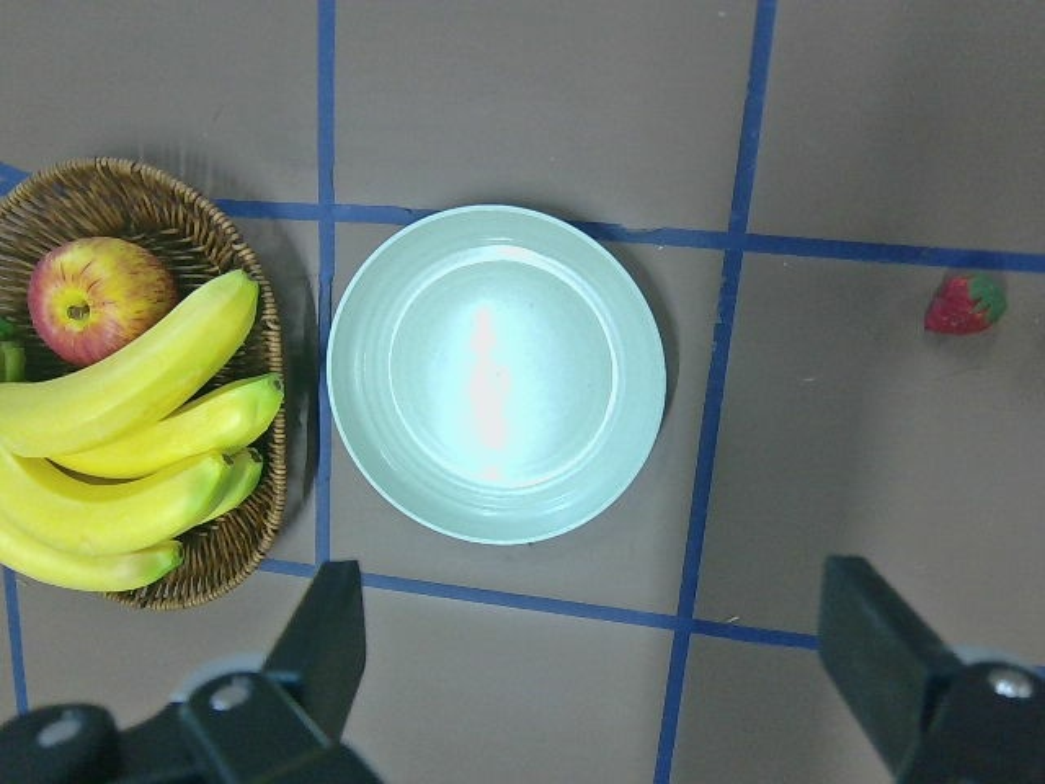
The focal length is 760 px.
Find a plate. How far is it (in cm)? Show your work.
Position in the image: (498, 379)
Edges: (496, 204), (496, 543)
Span in pixels = 543 − 204 = 339 px
Real span ≈ 19.6 cm
Depth = focal length × real span / span in pixels = 760 × 19.6 / 339 = 43.9 cm
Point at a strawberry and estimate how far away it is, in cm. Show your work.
Position in the image: (967, 302)
Edges: (965, 275), (965, 334)
Span in pixels = 334 − 275 = 59 px
Real span ≈ 3.0 cm
Depth = focal length × real span / span in pixels = 760 × 3.0 / 59 = 38.6 cm
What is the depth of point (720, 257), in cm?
42.4
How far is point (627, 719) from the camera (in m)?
0.50
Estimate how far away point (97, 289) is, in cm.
40.7
